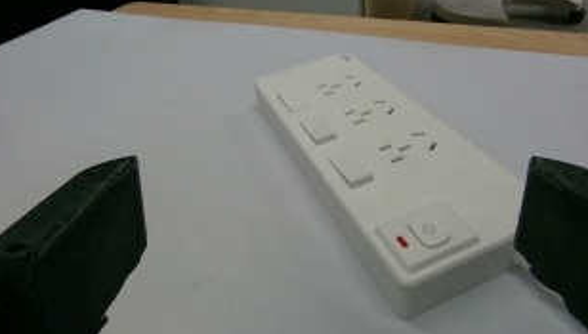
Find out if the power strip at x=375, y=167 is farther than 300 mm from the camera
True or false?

false

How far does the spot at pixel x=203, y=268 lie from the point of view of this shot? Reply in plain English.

From the look of it, the spot at pixel x=203, y=268 is 224 mm from the camera.

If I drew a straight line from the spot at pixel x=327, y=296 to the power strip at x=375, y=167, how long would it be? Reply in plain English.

The Euclidean distance from the spot at pixel x=327, y=296 to the power strip at x=375, y=167 measures 74 mm.

